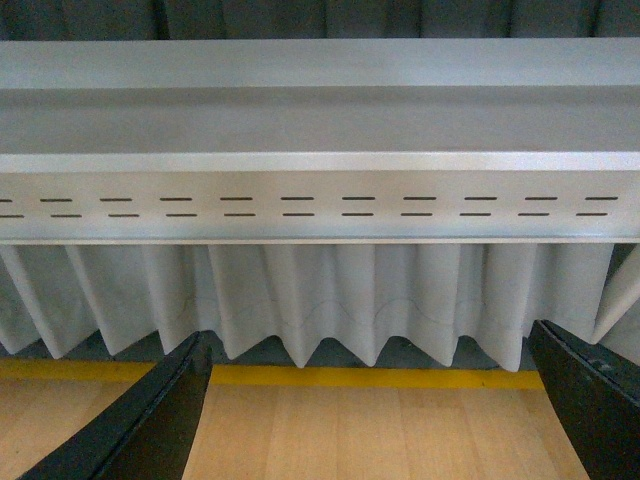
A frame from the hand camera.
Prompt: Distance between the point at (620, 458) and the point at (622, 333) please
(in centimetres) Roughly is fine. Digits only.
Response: 86

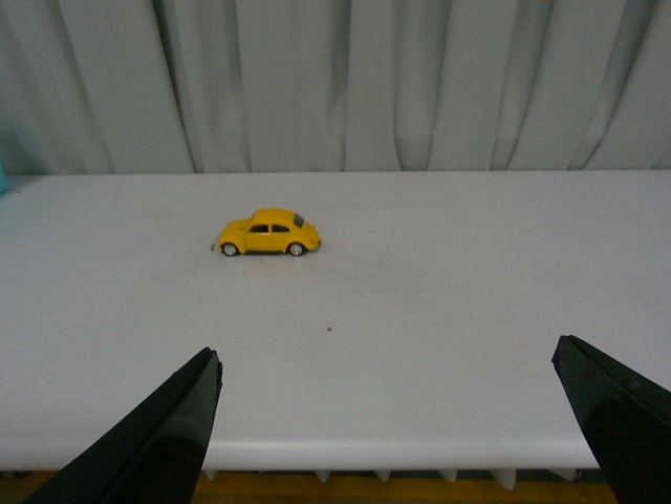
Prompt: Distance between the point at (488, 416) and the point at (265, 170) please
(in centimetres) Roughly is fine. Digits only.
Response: 51

